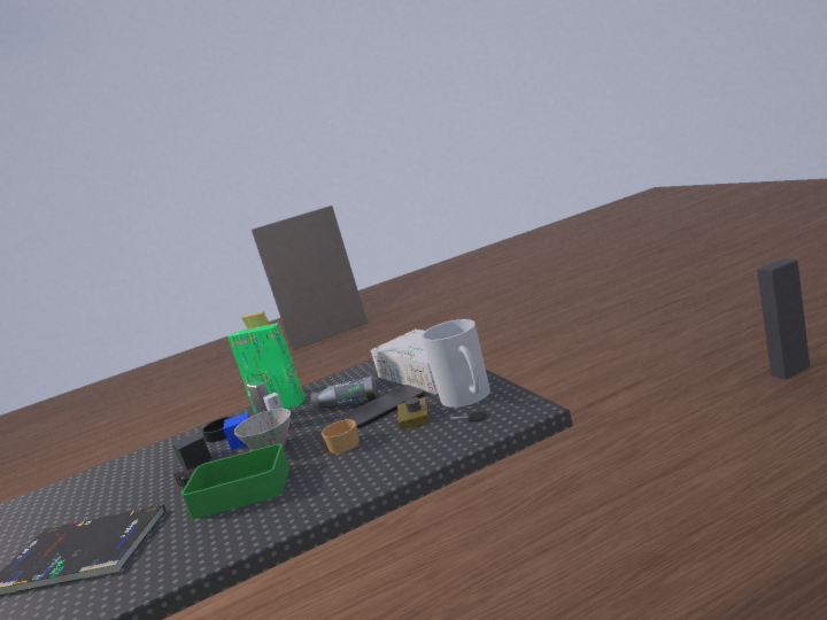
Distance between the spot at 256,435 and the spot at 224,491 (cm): 13.0 centimetres
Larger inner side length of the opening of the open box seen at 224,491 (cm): 13.6 centimetres
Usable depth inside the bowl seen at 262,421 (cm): 5.0 centimetres
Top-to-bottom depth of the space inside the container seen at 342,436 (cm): 2.7 centimetres
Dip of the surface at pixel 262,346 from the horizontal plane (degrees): 90 deg
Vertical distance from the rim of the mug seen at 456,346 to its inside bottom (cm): 11.8 centimetres
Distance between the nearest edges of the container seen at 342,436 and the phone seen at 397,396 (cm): 2.8 centimetres
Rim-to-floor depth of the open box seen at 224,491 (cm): 3.8 centimetres
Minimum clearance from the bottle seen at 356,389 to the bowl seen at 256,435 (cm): 7.8 centimetres
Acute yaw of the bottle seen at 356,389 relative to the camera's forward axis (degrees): 83 deg
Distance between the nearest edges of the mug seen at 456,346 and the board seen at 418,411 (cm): 2.4 centimetres
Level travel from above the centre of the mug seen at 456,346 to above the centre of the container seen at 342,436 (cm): 22.4 centimetres
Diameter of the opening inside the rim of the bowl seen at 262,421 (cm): 9.5 centimetres
